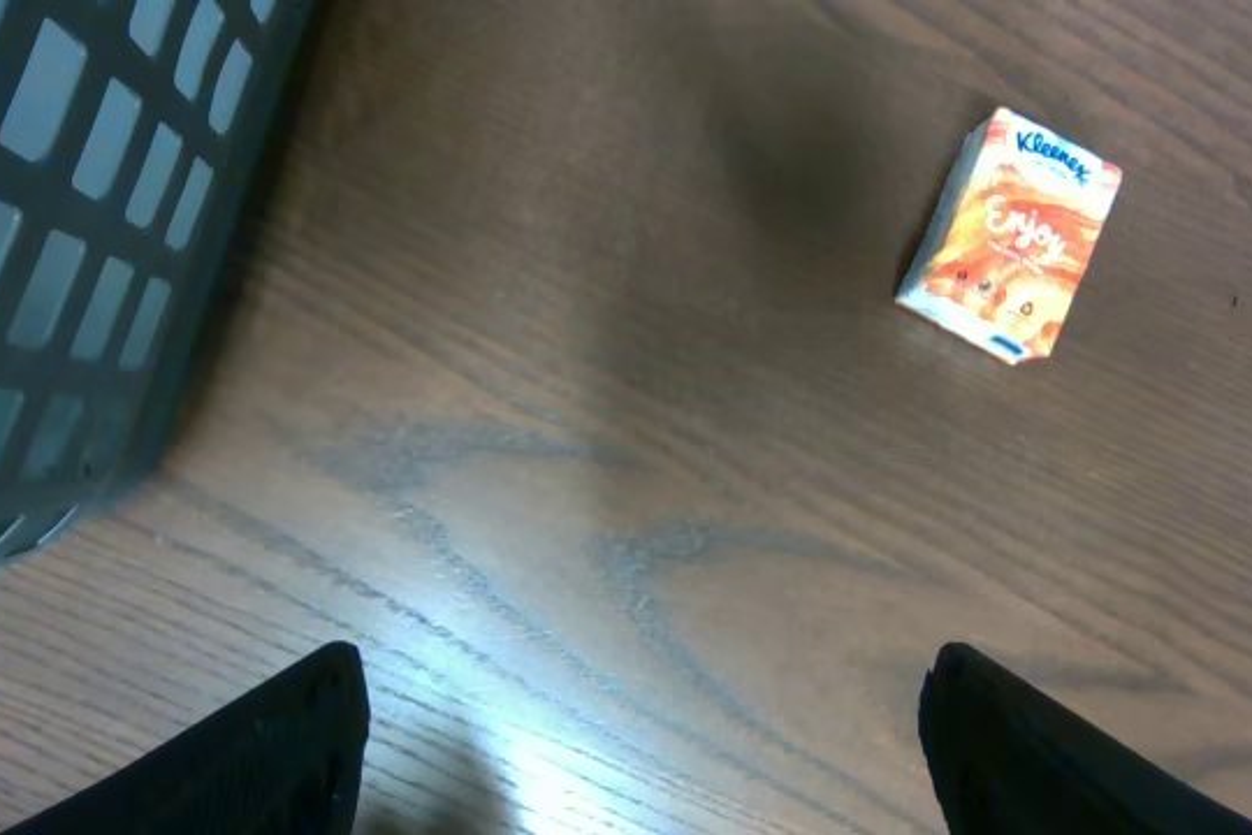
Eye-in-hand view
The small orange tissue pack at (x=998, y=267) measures 0.052 meters across.
